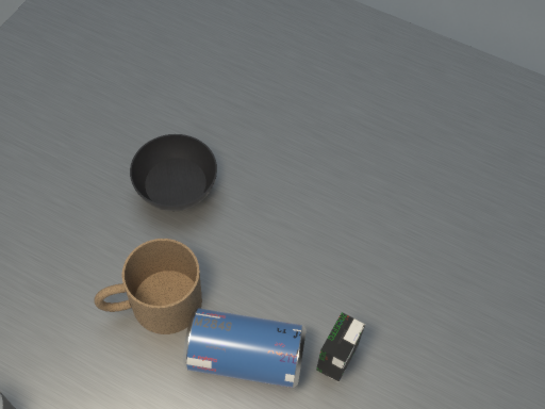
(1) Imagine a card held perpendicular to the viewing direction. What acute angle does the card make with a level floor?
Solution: About 31 deg.
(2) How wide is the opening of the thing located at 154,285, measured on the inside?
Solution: About 3 in.
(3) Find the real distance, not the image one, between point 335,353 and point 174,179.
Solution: About 12 in.
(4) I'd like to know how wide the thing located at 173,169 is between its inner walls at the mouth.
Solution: About 4 in.
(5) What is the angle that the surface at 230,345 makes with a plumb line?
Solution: About 69 deg.
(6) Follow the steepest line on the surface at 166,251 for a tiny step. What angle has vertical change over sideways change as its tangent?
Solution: About 89 deg.
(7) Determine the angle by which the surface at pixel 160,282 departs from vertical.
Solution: About 90 deg.
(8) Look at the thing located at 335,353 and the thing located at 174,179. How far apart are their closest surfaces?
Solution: About 9 in.
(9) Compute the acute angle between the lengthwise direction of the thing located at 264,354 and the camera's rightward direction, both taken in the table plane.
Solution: About 9 deg.
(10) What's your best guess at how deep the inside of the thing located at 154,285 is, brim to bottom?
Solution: About 3 in.
